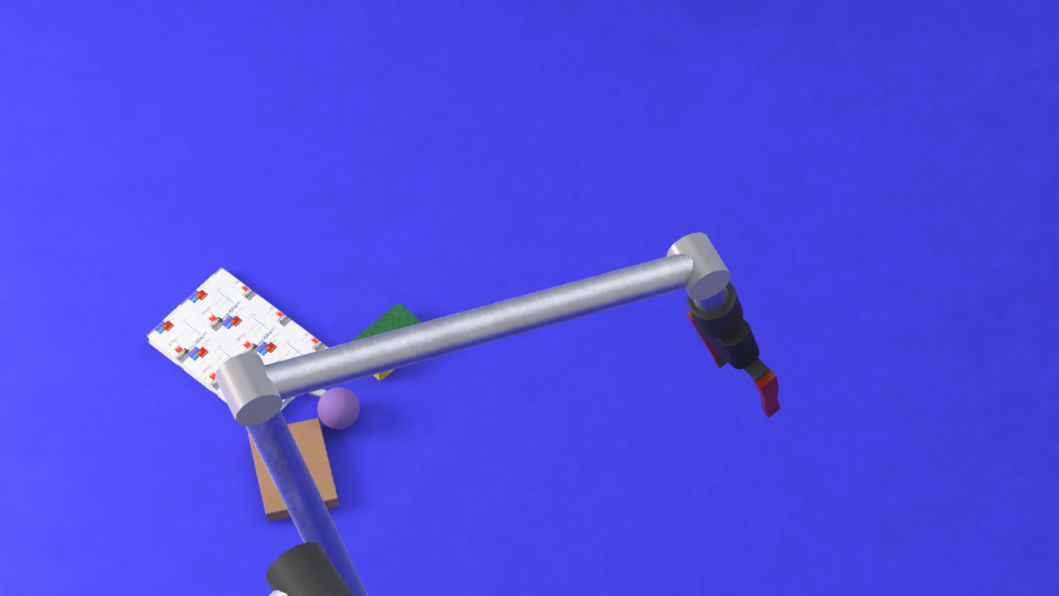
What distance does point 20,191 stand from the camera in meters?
4.038

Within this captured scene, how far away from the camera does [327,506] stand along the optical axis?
12.281 ft

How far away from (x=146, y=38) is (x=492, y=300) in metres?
0.700

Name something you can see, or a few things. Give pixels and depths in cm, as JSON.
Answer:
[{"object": "ball", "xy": [338, 408], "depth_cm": 377.2}]

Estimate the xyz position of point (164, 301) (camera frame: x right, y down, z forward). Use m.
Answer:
(-0.510, 0.005, 3.933)

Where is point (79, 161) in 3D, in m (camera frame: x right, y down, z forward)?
(-0.650, -0.197, 4.066)

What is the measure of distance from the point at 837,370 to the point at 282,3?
40.45 inches

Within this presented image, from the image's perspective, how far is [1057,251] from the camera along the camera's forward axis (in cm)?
395.4

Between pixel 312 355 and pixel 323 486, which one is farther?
pixel 323 486

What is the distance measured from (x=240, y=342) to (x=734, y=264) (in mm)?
698

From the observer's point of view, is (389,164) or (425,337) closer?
(425,337)

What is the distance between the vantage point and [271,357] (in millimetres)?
3860

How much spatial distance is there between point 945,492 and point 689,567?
0.362m

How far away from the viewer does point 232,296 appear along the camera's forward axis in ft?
12.844

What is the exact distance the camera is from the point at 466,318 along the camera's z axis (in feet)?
9.937

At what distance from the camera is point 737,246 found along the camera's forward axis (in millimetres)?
3968

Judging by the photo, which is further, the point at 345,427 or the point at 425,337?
the point at 345,427

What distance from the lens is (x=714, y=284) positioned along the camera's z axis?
3173 millimetres
